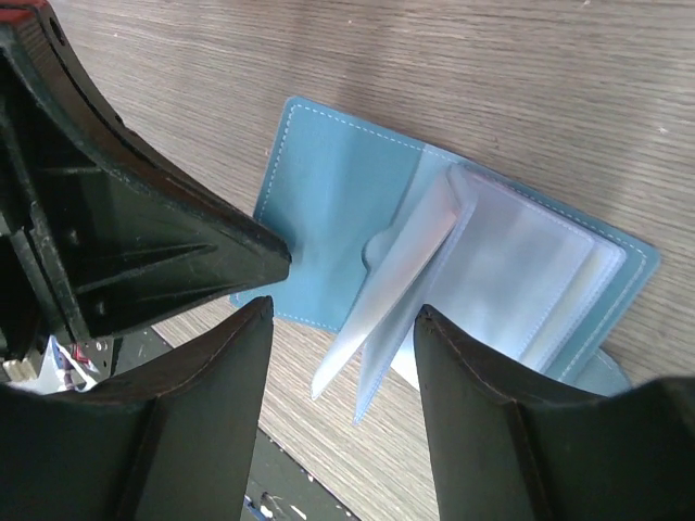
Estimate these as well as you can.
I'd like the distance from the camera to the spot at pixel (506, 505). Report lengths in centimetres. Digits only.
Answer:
6.9
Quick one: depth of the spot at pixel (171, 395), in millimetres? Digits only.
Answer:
67
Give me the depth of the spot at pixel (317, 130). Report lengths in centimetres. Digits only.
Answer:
17.0
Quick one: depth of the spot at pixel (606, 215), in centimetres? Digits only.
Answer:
15.3
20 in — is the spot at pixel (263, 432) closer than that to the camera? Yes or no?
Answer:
Yes.
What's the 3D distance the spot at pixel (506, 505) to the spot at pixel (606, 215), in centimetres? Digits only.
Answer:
12.2
